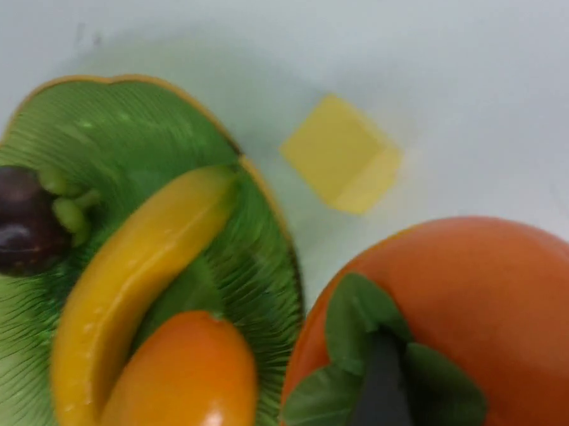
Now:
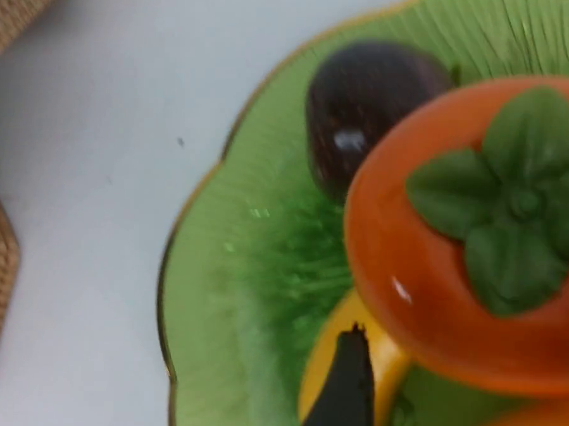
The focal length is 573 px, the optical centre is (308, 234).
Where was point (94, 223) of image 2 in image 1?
out of view
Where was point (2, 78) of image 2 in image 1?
out of view
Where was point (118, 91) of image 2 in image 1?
out of view
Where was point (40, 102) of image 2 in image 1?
out of view
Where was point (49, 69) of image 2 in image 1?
out of view
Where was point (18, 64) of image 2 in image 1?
out of view
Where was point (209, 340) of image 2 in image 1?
out of view
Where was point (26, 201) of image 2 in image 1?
out of view
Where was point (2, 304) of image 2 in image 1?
out of view
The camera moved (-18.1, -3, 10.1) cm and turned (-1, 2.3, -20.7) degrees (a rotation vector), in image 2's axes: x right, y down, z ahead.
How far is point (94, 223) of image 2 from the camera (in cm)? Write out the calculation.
In image 1: out of view, so can't triangulate
Depth ≈ 31.4 cm
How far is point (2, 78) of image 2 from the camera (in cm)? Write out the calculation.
In image 1: out of view, so can't triangulate
Depth ≈ 37.6 cm
